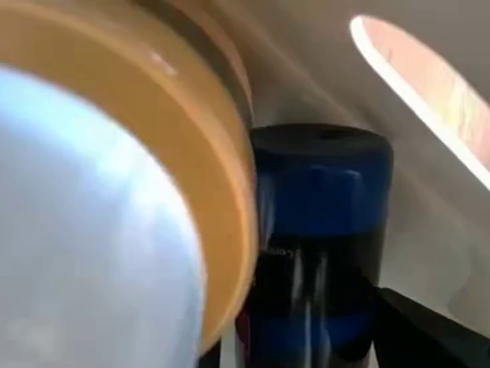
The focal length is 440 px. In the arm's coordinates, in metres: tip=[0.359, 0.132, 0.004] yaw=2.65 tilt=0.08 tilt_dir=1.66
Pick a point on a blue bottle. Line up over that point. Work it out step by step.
Blue bottle: at (305, 287)
Spot straight below the gripper: (306, 308)
Error right in the image ~ -0.003 m
Error up in the image ~ 0.018 m
Image right, in the arm's axes = (cos(yaw), sin(yaw)) = (cos(2.65), sin(2.65)) = (-0.882, 0.472)
Image up, in the arm's axes = (-sin(yaw), cos(yaw)) = (-0.472, -0.882)
Move = error right * image right + error up * image up = -0.003 * (-0.882, 0.472) + 0.018 * (-0.472, -0.882) = (-0.006, -0.017) m
Target = tip + move = (0.359, 0.132) + (-0.006, -0.017) = (0.353, 0.115) m
Distance to move = sqrt((-0.006)**2 + (-0.017)**2) = 0.018 m
Lined up before moving (within 0.02 m)? 0.018 < 0.02, so yes
